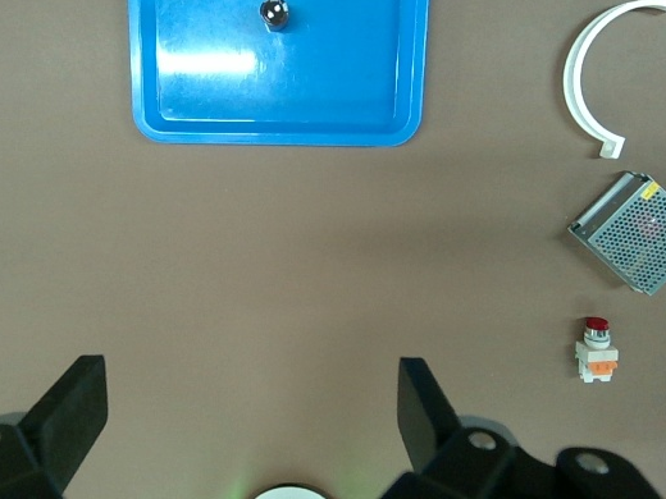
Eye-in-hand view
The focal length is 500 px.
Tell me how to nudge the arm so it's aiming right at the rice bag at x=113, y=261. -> I'd need a view that shows the rice bag, and this one doesn't.
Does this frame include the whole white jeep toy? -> No
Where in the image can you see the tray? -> x=281, y=132
